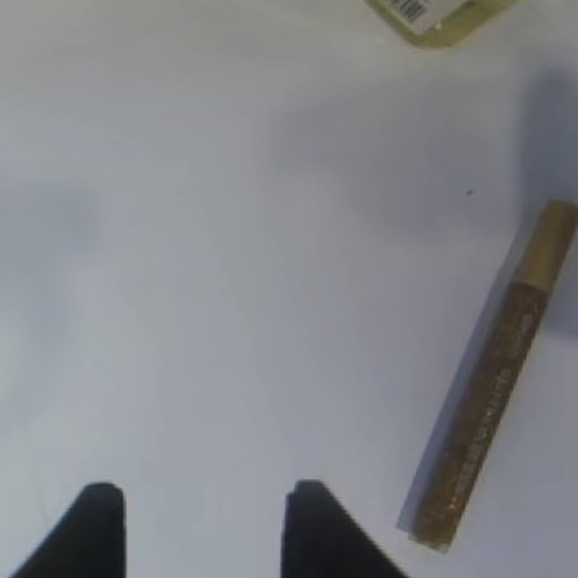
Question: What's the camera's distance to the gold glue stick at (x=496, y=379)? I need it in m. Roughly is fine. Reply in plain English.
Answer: The gold glue stick at (x=496, y=379) lies at roughly 0.28 meters from the camera.

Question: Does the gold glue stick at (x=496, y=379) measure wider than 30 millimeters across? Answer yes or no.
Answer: no

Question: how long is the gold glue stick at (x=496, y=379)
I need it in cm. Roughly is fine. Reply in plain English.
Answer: Physically, the gold glue stick at (x=496, y=379) is about 13 centimeters in length.

